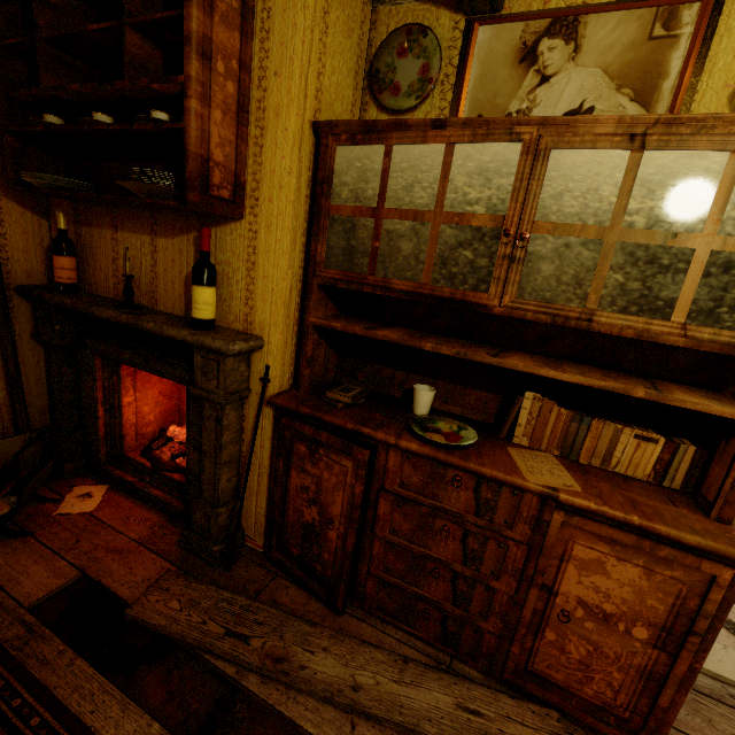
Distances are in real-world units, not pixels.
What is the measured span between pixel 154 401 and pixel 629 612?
294 centimetres

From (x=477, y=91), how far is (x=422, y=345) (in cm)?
124

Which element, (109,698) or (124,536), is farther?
(124,536)

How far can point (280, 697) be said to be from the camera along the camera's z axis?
55.8 inches

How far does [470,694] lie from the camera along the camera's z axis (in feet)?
4.86

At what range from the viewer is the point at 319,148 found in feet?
5.36

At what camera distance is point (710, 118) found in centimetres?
108

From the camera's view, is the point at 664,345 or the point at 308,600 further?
the point at 308,600

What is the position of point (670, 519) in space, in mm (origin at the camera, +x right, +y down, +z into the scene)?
(1027, 516, 1247)

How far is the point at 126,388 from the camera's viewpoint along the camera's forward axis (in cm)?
248

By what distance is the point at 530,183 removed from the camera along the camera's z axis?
1.32 metres

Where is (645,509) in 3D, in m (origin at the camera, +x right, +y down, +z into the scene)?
(0.98, 0.50, 1.29)

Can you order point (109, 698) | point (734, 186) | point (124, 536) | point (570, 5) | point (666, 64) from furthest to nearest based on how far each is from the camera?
point (124, 536) > point (570, 5) > point (666, 64) > point (109, 698) > point (734, 186)

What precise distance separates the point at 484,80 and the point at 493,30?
7.7 inches

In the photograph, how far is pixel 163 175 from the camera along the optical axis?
156cm

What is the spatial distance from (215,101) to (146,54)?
0.41 m

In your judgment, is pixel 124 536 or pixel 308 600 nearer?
pixel 308 600

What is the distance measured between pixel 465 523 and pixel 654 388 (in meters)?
0.87

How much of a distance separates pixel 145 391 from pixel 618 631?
292 cm

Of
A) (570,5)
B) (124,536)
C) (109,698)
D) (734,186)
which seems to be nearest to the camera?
(734,186)

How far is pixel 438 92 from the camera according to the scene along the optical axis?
181 centimetres

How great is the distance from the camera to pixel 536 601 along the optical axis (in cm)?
145

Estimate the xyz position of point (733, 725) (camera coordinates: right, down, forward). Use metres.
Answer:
(1.55, 1.51, 1.55)
